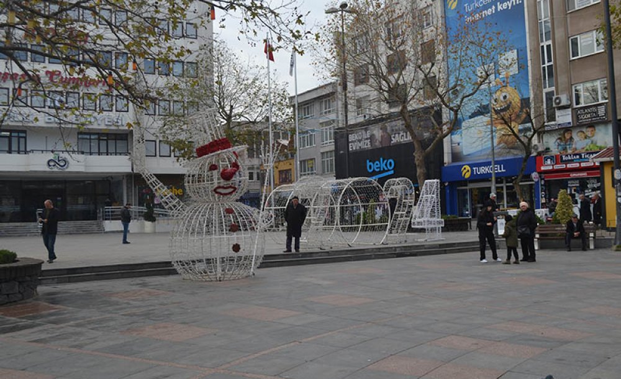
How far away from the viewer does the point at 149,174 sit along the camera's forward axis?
29.0m

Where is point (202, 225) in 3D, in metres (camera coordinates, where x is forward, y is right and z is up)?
(11.82, -2.25, -0.74)

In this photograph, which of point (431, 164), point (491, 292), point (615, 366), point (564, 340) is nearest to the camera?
point (615, 366)

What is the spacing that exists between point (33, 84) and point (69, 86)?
2.77 ft

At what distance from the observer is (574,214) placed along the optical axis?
723 inches

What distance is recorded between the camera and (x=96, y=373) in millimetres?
5578

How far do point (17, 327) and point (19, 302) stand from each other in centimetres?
235

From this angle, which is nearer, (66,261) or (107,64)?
(107,64)

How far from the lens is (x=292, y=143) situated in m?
42.8

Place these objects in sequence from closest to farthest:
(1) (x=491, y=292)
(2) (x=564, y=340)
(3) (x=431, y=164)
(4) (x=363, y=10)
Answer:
(2) (x=564, y=340), (1) (x=491, y=292), (4) (x=363, y=10), (3) (x=431, y=164)

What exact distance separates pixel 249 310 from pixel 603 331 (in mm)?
4918

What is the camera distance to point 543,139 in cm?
3281

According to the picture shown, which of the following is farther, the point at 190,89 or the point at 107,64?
the point at 190,89

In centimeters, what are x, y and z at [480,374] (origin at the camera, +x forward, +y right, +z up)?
(525, 157, -170)

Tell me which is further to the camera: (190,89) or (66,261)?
(190,89)

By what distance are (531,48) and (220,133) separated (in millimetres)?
27069

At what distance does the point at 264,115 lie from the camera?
37375mm

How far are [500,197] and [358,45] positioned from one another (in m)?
15.4

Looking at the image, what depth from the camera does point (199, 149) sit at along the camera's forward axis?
12.0 meters

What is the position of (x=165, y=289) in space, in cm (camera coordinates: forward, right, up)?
(1147, -292, -202)

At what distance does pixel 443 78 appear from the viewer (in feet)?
95.3

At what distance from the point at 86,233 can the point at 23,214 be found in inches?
349

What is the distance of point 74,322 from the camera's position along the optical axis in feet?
27.1
